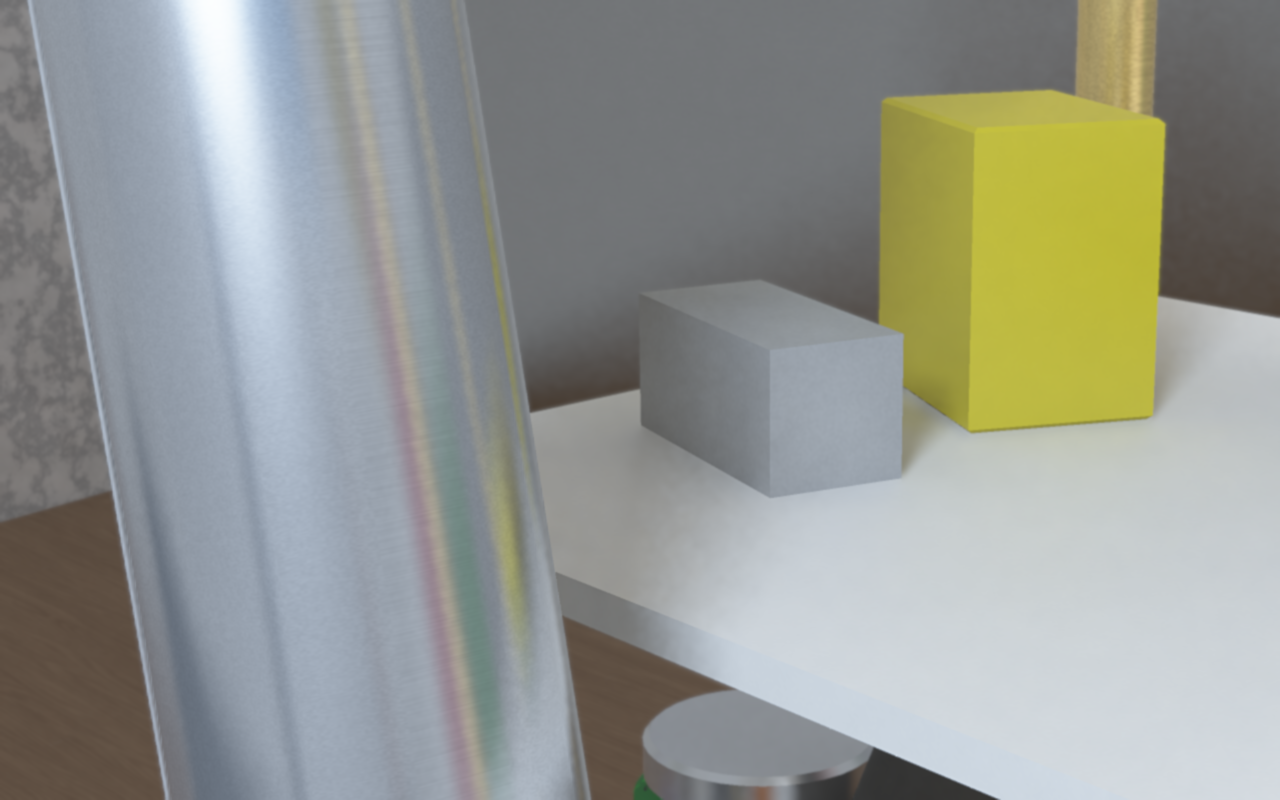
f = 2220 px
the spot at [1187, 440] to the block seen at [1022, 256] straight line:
0.05 m
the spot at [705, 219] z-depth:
4.11 m
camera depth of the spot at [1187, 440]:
0.42 m
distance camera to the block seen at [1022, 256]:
0.42 m
